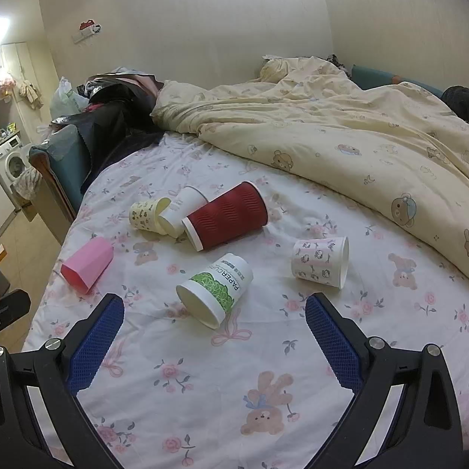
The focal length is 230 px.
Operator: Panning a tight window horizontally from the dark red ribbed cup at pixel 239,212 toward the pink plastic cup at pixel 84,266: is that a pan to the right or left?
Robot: left
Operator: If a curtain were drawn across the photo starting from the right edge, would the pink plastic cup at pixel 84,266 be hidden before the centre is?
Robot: no
